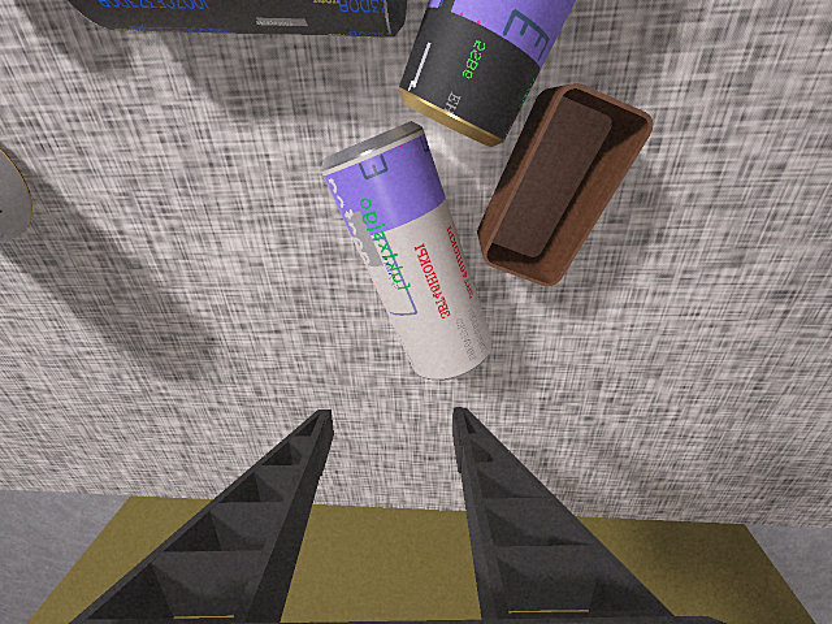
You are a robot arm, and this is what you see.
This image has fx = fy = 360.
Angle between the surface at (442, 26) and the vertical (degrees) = 51
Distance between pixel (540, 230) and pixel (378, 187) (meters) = 0.11
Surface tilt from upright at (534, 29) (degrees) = 56
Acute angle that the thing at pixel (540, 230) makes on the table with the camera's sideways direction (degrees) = 71
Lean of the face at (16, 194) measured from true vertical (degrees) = 0
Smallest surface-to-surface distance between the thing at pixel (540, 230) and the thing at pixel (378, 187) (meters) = 0.01
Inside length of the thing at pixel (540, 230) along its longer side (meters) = 0.08
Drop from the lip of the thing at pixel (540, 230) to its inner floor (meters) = 0.04
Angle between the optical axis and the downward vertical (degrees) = 30
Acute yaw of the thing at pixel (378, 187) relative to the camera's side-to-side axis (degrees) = 69
